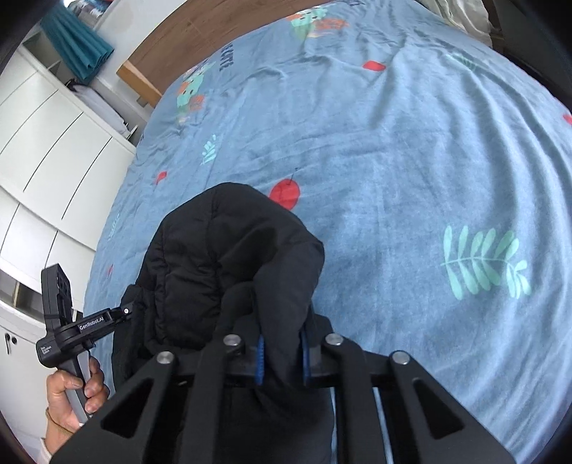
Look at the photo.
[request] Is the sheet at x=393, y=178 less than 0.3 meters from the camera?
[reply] Yes
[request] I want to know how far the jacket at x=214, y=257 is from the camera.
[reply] 0.171 meters
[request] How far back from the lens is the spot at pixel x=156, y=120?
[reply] 0.779 meters
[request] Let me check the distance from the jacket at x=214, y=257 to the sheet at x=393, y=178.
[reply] 0.168 meters
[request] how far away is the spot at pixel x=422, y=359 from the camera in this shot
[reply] 0.108 meters
